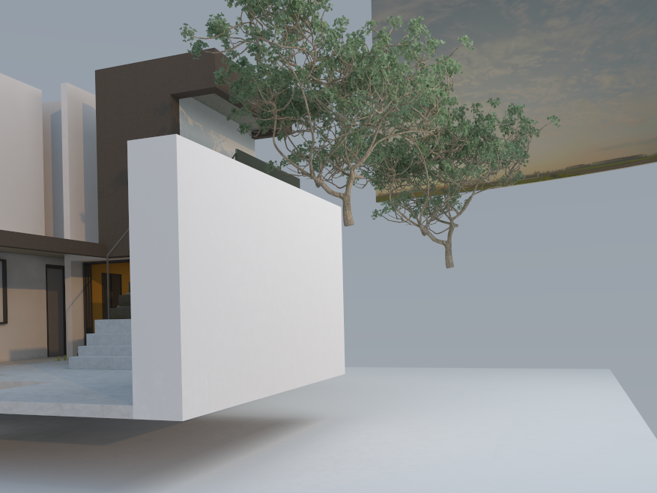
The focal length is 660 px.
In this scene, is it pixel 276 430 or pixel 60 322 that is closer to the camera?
pixel 276 430

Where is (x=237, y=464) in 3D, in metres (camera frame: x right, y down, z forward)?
(-0.92, 2.19, 6.47)

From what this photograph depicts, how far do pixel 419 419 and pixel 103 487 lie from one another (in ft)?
15.5

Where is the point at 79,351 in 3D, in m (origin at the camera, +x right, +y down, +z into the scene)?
(-3.81, 1.60, 9.93)

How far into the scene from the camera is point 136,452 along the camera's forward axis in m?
7.11

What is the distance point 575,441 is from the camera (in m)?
7.28

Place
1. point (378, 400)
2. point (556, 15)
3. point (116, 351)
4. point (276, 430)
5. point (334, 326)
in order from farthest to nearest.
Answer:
1. point (556, 15)
2. point (378, 400)
3. point (116, 351)
4. point (334, 326)
5. point (276, 430)

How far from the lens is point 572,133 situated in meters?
20.6

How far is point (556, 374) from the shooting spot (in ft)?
49.2

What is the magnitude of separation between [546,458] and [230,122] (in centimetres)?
1092

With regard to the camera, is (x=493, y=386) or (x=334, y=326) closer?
(x=334, y=326)

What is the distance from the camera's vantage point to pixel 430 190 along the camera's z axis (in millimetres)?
19510

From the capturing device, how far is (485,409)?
32.2 ft

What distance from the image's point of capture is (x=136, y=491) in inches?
216

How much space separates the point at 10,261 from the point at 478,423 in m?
9.91

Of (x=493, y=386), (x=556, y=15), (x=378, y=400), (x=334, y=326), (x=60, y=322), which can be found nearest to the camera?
(x=334, y=326)

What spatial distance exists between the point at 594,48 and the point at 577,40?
2.14 ft

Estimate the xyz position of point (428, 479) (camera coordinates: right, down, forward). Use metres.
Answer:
(0.90, 2.07, 5.74)

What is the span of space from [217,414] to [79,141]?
7577mm

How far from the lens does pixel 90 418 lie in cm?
971

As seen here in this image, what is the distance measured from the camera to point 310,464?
6409mm

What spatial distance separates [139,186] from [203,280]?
954mm

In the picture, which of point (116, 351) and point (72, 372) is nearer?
point (72, 372)
